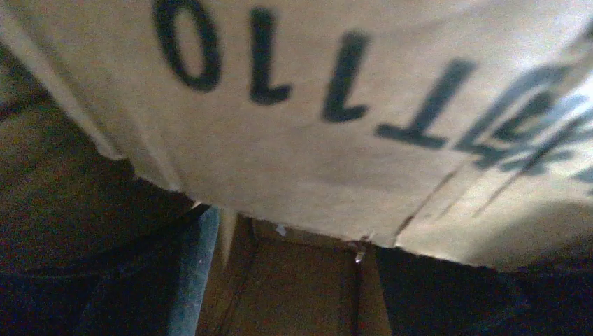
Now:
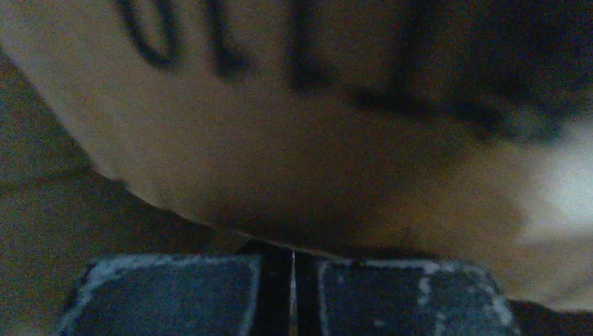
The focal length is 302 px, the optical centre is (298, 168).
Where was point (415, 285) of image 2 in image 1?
on the gripper
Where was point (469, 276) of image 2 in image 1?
on the gripper
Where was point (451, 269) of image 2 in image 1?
on the gripper
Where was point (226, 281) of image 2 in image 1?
on the gripper
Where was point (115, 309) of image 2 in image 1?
on the gripper
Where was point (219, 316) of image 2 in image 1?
on the gripper
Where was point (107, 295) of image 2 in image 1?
on the gripper
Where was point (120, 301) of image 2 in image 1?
on the gripper
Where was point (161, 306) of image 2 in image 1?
on the gripper
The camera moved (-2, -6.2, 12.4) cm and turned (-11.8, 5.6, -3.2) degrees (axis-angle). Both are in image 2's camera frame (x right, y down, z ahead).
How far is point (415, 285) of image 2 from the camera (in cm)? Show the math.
Match in image 1: it moves with the camera, so can't triangulate
Depth by eye ~ 3.3 cm
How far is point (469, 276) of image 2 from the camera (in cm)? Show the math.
Match in image 1: it moves with the camera, so can't triangulate
Depth by eye ~ 3.4 cm
